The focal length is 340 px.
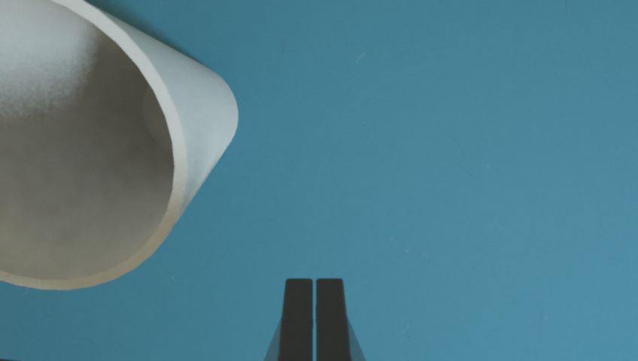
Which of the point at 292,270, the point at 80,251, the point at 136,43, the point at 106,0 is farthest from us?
the point at 292,270

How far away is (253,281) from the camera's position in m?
0.214

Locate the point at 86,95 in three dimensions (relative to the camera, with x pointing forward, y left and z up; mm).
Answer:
(140, 96, 35)

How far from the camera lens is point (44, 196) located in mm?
115

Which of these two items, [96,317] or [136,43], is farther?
[96,317]

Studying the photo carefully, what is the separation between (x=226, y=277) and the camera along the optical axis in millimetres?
213

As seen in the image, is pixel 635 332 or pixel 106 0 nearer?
pixel 106 0

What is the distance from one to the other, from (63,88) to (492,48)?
0.646ft

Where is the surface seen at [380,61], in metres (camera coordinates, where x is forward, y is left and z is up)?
(0.179, -0.032, 0.063)

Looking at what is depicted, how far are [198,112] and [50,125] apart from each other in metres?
0.071

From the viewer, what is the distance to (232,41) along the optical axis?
17.5cm

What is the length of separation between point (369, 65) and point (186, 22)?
9.7 cm

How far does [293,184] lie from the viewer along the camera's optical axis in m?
0.197

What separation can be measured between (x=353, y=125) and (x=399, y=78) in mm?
35

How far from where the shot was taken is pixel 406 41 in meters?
0.176

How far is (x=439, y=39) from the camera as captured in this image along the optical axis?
0.176 meters

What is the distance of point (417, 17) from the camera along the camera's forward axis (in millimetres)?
173
